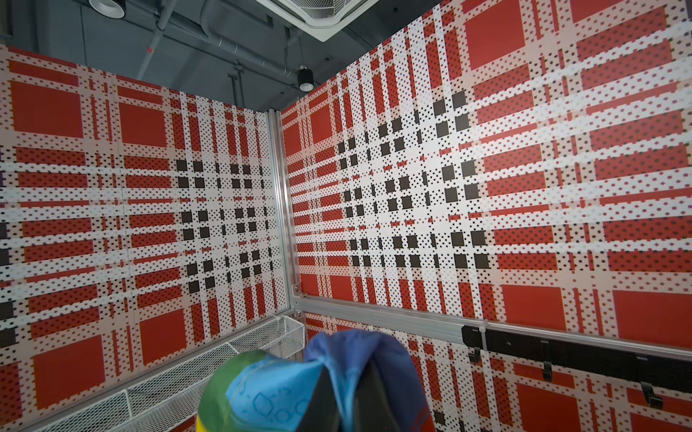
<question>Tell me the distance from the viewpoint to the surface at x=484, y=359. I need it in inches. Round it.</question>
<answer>15 inches.</answer>
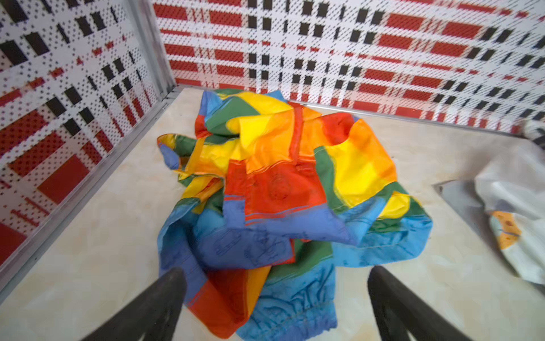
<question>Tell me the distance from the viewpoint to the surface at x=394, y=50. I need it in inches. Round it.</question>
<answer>17 inches.</answer>
